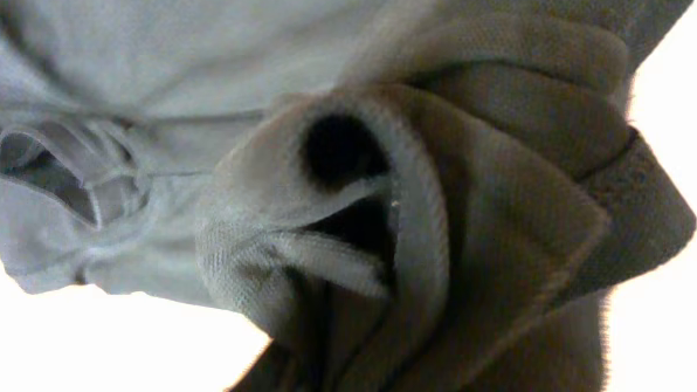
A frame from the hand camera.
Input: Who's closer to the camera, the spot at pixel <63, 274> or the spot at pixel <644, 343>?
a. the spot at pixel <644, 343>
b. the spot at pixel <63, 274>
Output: a
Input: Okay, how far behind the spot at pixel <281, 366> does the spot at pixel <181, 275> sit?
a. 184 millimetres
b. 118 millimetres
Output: a
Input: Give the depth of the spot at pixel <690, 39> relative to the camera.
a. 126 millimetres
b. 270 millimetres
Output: a
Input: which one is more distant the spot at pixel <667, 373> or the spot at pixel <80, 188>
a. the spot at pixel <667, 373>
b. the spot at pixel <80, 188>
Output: b
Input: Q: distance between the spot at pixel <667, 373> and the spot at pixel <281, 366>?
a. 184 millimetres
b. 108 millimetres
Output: a
